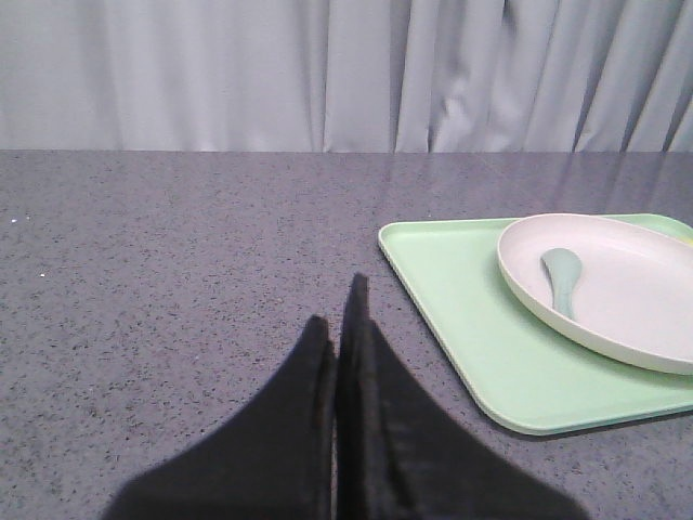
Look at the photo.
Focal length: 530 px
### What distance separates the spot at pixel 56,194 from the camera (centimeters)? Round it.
~55 cm.

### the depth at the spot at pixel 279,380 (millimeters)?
~91 mm.

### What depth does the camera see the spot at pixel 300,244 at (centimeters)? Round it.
~52 cm.

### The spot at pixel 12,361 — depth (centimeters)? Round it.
~35 cm.

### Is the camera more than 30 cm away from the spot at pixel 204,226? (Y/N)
Y.

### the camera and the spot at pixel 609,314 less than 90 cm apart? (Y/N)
Y.

